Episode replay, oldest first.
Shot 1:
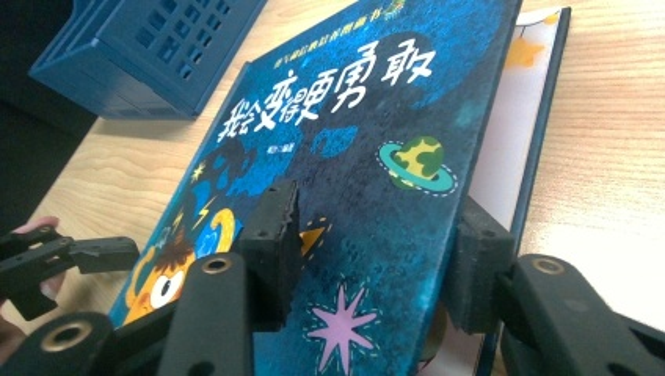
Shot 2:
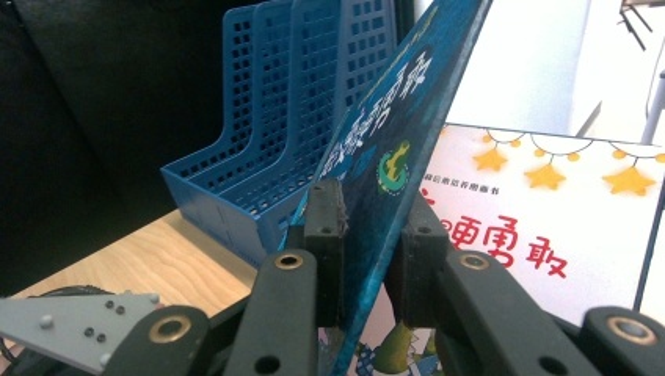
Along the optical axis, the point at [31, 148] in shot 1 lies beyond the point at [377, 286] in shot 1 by 33.8 inches.
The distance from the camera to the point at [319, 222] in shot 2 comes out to 3.3 inches.
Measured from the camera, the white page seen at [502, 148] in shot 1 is 5.0 inches away.
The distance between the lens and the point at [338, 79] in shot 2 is 14.8 inches.
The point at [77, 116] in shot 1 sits 39.9 inches from the camera.
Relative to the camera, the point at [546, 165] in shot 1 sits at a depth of 4.7 inches.
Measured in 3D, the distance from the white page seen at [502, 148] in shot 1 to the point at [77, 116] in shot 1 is 48.3 inches.
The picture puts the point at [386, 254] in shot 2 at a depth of 3.1 inches.
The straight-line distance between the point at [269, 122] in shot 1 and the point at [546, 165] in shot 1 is 5.6 inches.
